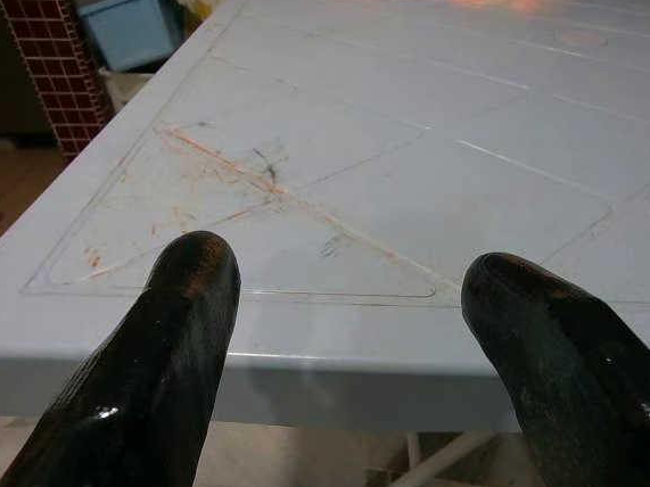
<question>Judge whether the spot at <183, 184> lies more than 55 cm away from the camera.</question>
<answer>nope</answer>
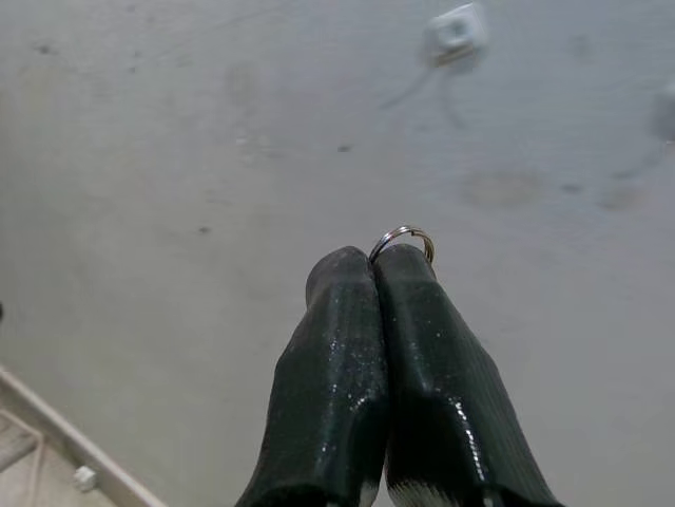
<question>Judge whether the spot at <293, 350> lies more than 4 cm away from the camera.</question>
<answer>yep</answer>
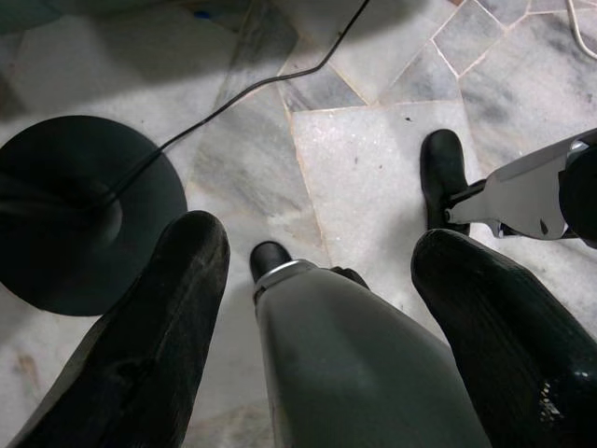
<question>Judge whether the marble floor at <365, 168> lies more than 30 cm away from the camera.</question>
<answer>yep</answer>
